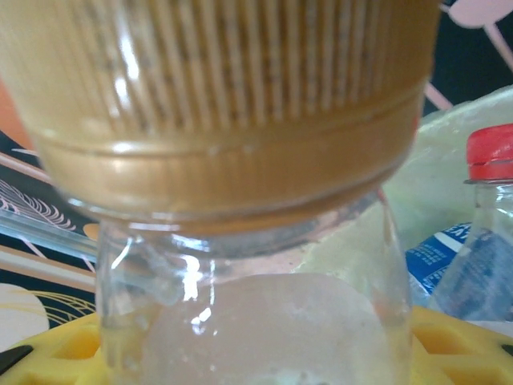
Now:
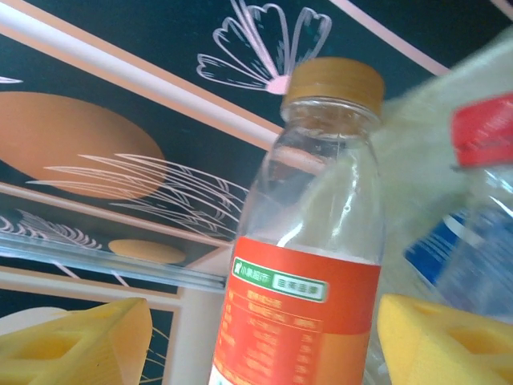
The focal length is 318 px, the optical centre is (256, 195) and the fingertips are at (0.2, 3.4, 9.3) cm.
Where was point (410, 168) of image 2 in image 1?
[422, 181]
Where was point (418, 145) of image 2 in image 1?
[435, 160]
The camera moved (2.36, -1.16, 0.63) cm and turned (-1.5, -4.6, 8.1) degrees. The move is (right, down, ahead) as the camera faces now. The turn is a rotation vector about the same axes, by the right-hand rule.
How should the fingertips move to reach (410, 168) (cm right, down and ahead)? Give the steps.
In image 1: (422, 181)
Lens distortion: small
Without the rotation = (422, 181) rotated by (1.5, 4.6, -8.1) degrees = (452, 146)
Parallax in x = 452 - 410 = 42 px
Pixels from centre = 452 - 256 = 196 px
Depth = (focal length · move right - pixels from centre · move ahead) / parallax = (318 · 2.36 - 196 · 0.63) / 42 = (750.48 - 123.48) / 42 = 627 / 42 = 14.9 cm
Right of the camera = (x - centre x) · depth / focal length = (410 - 256) · 14.9 / 318 = 7.2 cm
Down from the camera = (y - centre y) · depth / focal length = (168 - 195) · 14.9 / 318 = -1.3 cm
From the fingertips = (right, down, depth) - fingertips = (7.2, -1.3, 14.9) - (0.2, 3.4, 9.3) = (7.0, -4.7, 5.6) cm
Is that point where the fingertips would close? no
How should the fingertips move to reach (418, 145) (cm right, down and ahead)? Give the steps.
In image 1: (435, 160)
Lens distortion: small
Without the rotation = (435, 160) rotated by (1.5, 4.6, -8.1) degrees = (463, 121)
Parallax in x = 463 - 418 = 45 px
Pixels from centre = 463 - 256 = 207 px
Depth = (focal length · move right - pixels from centre · move ahead) / parallax = (318 · 2.36 - 207 · 0.63) / 45 = (750.48 - 130.41) / 45 = 620.07 / 45 = 13.8 cm
Right of the camera = (x - centre x) · depth / focal length = (418 - 256) · 13.8 / 318 = 7.0 cm
Down from the camera = (y - centre y) · depth / focal length = (145 - 195) · 13.8 / 318 = -2.2 cm
From the fingertips = (right, down, depth) - fingertips = (7.0, -2.2, 13.8) - (0.2, 3.4, 9.3) = (6.8, -5.6, 4.5) cm
Is that point where the fingertips would close? no
